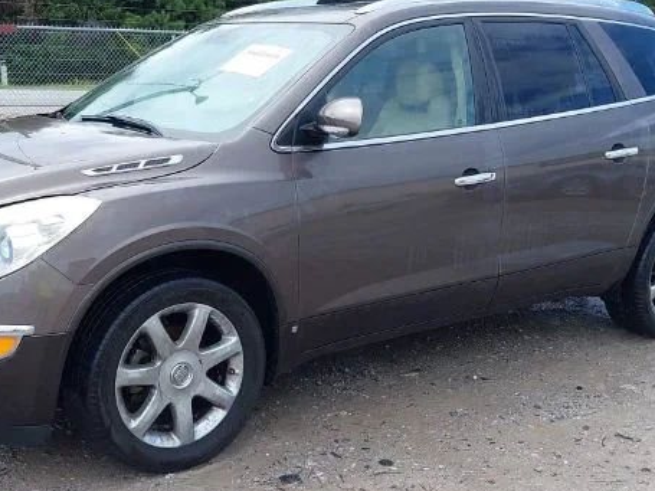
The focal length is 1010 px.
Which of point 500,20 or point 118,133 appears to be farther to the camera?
point 500,20

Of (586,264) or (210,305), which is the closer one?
(210,305)

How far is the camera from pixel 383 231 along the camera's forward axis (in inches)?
164

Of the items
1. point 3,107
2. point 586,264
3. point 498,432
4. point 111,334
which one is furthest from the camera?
point 3,107

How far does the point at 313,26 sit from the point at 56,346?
6.25 feet

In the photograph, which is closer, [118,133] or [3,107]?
[118,133]

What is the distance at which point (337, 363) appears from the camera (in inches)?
200

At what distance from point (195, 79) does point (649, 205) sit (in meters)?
2.45

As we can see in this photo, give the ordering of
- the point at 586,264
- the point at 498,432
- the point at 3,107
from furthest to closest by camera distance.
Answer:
the point at 3,107 → the point at 586,264 → the point at 498,432

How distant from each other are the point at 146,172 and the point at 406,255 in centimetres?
122

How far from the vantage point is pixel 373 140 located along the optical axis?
4206 mm

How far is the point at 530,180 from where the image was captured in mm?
4686

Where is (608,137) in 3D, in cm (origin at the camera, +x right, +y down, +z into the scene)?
(138, -53, 503)

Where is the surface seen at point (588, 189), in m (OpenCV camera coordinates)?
(1.26, -0.27, 4.95)

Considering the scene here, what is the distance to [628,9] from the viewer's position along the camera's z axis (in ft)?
18.2

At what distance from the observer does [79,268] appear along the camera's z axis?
11.0ft

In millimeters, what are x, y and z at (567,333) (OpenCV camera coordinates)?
(1345, 493, 5722)

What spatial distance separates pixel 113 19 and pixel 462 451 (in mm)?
37070

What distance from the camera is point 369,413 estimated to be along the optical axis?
444cm

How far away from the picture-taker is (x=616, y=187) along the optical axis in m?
5.08

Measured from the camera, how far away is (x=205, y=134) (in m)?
3.95

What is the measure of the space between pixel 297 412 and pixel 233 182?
1198mm

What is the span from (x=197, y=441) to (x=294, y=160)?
1.14 metres
